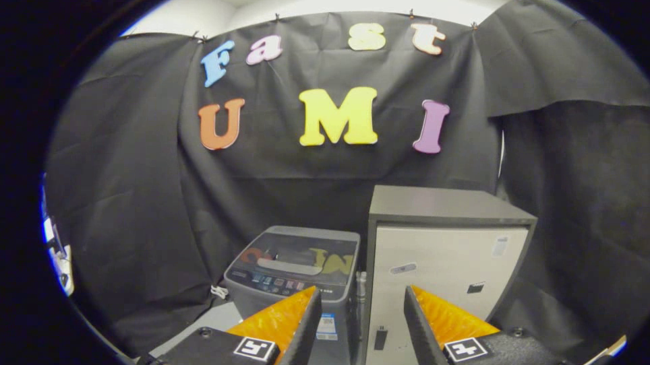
> How far from the camera would you say the spot at (213, 120) is?
A: 37 inches
B: 71 inches
C: 20 inches
D: 10 inches
A
> How far from the camera would you say the pale door near (442, 282) is?
A: 6 inches
B: 22 inches
C: 11 inches
C
> How far from the camera would you say the spot at (407, 63) is?
A: 14 inches
B: 21 inches
C: 30 inches
C
> How far from the camera would you say the spot at (257, 127) is?
A: 37 inches
B: 69 inches
A
> How far from the camera would you say the spot at (366, 106) is?
A: 33 inches
B: 140 inches
C: 68 inches
D: 16 inches
A
> How far from the camera would you say the spot at (249, 213) is?
A: 41 inches
B: 66 inches
A
> Say the depth of the spot at (214, 271).
A: 86 inches
B: 44 inches
B
> Estimate how far from the lens the spot at (319, 225) is.
A: 19 inches
B: 39 inches
B
